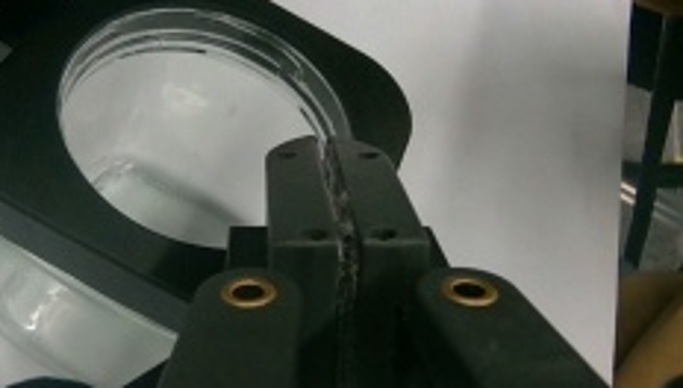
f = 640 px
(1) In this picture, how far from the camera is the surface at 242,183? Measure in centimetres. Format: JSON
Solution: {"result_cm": 21.6}
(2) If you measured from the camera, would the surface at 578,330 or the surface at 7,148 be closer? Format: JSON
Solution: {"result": "surface at 7,148"}
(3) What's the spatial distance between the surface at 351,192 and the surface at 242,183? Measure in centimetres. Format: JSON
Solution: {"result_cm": 12.5}
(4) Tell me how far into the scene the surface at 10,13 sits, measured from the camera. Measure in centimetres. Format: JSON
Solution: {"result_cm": 12.0}
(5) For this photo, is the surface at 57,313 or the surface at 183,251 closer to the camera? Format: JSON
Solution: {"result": "surface at 183,251"}
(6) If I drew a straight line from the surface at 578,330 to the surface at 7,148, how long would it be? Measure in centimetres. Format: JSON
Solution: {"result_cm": 20.5}
